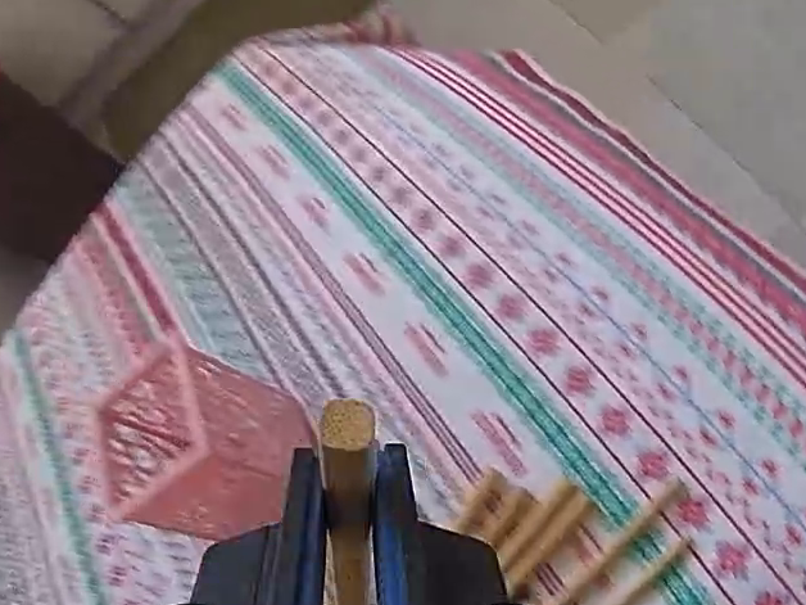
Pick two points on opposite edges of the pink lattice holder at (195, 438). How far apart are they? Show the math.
Real size ≈ 9.2 cm
Edges: (154, 526), (234, 369)
Size in the image = √((234 - 154)² + (526 - 369)²) = 176 px
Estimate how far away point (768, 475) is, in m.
0.288
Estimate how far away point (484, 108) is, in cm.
47.0
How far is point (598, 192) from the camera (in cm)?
39.7
